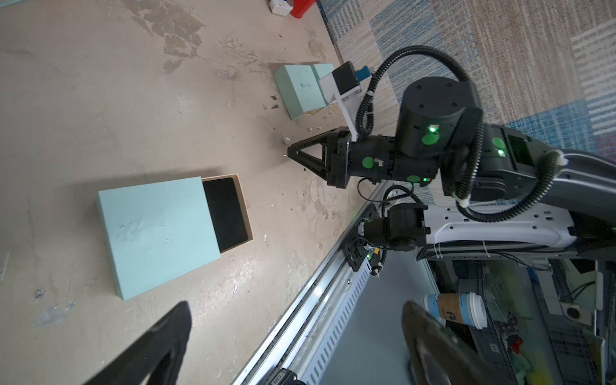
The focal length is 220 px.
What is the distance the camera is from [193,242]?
22.5 cm

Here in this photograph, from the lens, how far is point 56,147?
193mm

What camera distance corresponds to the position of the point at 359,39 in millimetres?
632

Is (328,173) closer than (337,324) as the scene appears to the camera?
Yes

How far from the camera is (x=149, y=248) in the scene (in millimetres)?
198

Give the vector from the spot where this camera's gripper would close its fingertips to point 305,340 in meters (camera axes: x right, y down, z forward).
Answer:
(0.012, 0.178, 0.246)

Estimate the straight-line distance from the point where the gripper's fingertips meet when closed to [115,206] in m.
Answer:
0.188

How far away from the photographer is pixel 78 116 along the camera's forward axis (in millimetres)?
208

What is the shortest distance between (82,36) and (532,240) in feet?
2.201

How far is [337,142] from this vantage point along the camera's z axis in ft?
0.959

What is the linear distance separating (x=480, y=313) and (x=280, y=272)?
2.040 feet

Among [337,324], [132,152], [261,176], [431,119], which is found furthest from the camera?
[337,324]

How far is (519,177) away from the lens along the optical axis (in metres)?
0.236

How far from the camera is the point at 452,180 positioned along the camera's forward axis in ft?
0.835

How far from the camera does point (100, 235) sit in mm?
202

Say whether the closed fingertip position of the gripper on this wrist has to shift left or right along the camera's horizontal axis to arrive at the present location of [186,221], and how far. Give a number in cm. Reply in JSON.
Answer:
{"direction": "left", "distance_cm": 11.6}

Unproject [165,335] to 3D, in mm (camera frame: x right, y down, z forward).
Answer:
(-44, 47, 72)

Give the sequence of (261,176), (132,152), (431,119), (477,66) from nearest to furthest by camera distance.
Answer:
(431,119) < (132,152) < (261,176) < (477,66)

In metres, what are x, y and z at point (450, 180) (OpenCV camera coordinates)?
(0.184, -0.007, 0.258)

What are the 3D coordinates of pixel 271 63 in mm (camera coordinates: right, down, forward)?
(-51, -226, 420)

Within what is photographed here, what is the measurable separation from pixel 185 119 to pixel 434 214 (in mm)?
460

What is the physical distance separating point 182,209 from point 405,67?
0.651m

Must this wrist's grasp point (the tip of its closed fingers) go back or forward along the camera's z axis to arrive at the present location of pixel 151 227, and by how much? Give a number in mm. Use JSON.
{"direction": "forward", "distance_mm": 108}

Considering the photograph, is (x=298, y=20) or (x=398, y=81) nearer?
(x=298, y=20)

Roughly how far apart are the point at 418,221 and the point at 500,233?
0.126 m

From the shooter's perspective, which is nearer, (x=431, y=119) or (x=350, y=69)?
(x=431, y=119)

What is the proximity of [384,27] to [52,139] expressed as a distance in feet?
2.324
